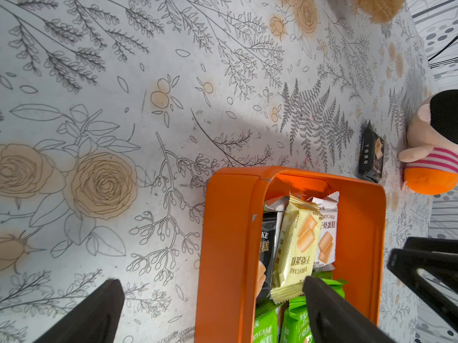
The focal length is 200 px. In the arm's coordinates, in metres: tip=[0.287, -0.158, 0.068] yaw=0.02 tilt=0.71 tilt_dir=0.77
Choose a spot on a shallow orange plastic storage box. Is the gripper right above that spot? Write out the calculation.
Shallow orange plastic storage box: at (216, 323)
Where the gripper would land: (166, 247)
Gap right in the image ≈ 0.026 m
Gap up in the image ≈ -0.048 m
Image right, in the arm's axes = (cos(yaw), sin(yaw)) = (cos(0.02), sin(0.02)) = (1.000, 0.020)
Image up, in the arm's axes = (-sin(yaw), cos(yaw)) = (-0.020, 1.000)
Move = gap right · image right + gap up · image up = 0.026 · (1.000, 0.020) + (-0.048) · (-0.020, 1.000) = (0.027, -0.047) m
New position = tip + move = (0.287, -0.158) + (0.027, -0.047) = (0.314, -0.205) m
Length of the move = √(0.027² + (-0.047)²) = 0.054 m
Lined up (within 0.02 m)? 0.054 ≥ 0.02, so no
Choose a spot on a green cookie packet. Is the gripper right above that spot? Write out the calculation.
Green cookie packet: at (266, 325)
Where the gripper would land: (166, 247)
Gap right in the image ≈ 0.072 m
Gap up in the image ≈ -0.063 m
Image right, in the arm's axes = (cos(yaw), sin(yaw)) = (cos(0.02), sin(0.02)) = (1.000, 0.020)
Image up, in the arm's axes = (-sin(yaw), cos(yaw)) = (-0.020, 1.000)
Move = gap right · image right + gap up · image up = 0.072 · (1.000, 0.020) + (-0.063) · (-0.020, 1.000) = (0.073, -0.062) m
New position = tip + move = (0.287, -0.158) + (0.073, -0.062) = (0.360, -0.220) m
Length of the move = √(0.073² + (-0.062)²) = 0.096 m
Lined up (within 0.02 m)? 0.096 ≥ 0.02, so no
